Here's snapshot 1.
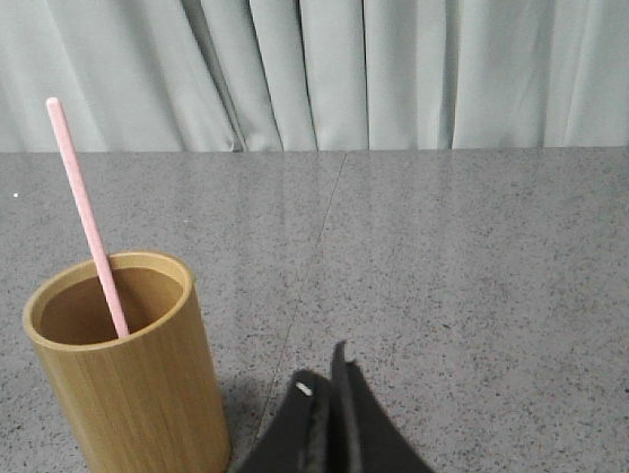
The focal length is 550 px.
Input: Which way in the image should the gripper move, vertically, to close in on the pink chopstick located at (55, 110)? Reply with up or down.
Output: up
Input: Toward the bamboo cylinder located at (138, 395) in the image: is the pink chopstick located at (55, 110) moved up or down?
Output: down
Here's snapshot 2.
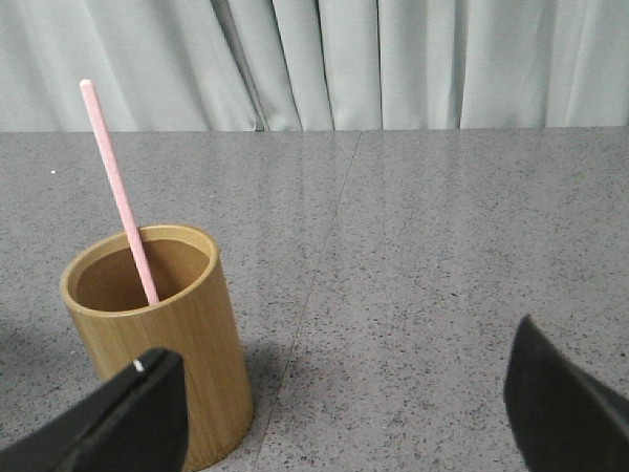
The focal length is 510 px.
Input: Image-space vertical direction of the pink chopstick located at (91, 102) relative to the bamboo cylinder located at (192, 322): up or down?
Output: up
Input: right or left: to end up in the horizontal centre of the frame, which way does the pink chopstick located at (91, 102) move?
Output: right
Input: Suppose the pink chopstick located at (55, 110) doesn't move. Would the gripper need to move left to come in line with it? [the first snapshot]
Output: Yes.
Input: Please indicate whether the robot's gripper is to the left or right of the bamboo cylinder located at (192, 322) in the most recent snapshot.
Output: right
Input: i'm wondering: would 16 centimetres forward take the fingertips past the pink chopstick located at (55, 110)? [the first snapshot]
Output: No.
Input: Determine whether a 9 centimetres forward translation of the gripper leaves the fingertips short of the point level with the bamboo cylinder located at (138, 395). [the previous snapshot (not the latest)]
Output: Yes.
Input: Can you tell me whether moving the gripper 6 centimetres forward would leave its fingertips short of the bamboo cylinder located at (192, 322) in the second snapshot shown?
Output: Yes.
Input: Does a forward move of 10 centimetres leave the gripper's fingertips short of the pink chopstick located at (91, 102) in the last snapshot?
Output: Yes.
